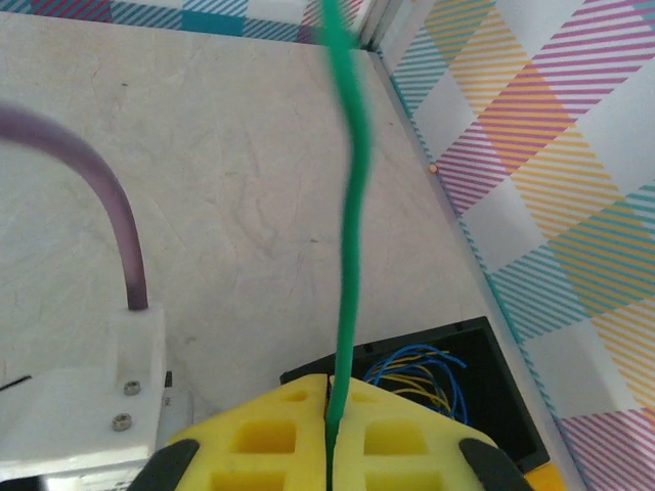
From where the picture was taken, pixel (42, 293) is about 32 cm away.
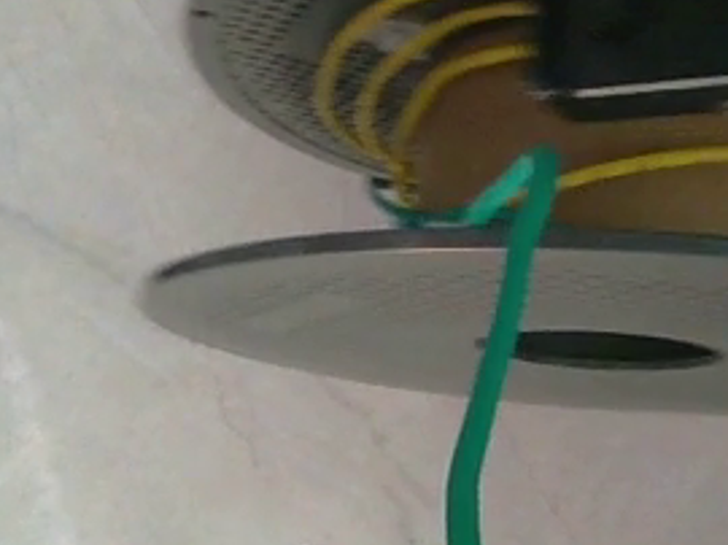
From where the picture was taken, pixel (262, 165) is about 44 cm away.
